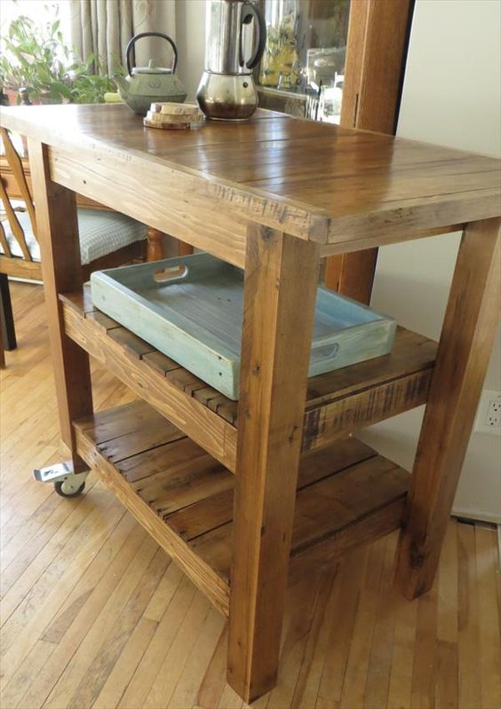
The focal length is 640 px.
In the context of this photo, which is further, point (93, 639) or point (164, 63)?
point (164, 63)

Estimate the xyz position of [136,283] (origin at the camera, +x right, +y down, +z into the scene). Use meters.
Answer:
(-0.24, -0.15, 1.35)

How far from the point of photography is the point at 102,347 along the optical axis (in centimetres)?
128

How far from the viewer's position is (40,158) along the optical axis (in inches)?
50.3

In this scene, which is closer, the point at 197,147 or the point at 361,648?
the point at 197,147

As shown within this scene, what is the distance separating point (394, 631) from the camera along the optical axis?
131cm

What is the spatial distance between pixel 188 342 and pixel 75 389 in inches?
21.4

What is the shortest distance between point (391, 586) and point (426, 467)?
36cm

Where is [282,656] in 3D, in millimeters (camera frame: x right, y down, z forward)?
(61, 586, 1242)

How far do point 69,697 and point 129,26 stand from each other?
2174 mm

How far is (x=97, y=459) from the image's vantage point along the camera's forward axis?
4.67ft

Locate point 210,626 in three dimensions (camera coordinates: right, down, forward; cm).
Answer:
(-8, 55, 130)

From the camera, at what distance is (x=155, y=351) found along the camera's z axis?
117 cm

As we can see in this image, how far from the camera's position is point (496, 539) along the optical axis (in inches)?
61.2

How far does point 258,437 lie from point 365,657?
0.63 m

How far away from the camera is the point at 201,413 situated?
1.03 m

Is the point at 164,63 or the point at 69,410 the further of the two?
the point at 164,63

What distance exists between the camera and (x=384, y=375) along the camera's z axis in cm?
107

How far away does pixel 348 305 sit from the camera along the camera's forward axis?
3.94ft

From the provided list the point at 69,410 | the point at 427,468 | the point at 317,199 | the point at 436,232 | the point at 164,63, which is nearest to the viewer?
the point at 317,199

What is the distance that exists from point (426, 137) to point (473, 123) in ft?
0.31

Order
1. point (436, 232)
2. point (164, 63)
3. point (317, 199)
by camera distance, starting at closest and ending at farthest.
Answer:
1. point (317, 199)
2. point (436, 232)
3. point (164, 63)

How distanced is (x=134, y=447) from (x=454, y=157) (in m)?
0.88
